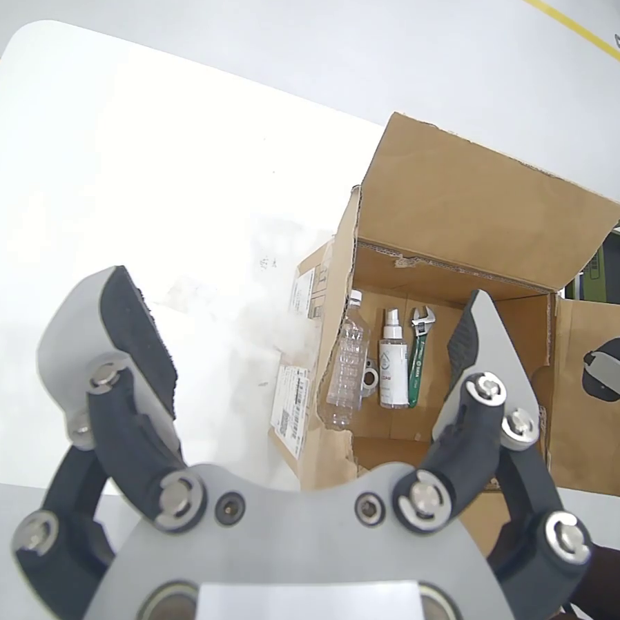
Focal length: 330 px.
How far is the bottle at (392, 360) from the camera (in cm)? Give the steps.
Real span ~ 13.7 cm
Edge pixels: (392, 309), (393, 408)
Span in pixels = sqrt((393 - 392)**2 + (408 - 309)**2) = 99 px
Distance from the camera = focal length * real span / span in pixels = 330 * 13.7 / 99 = 45.7 cm
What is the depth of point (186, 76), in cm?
47.9
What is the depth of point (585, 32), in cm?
189.8
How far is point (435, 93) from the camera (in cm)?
142.5
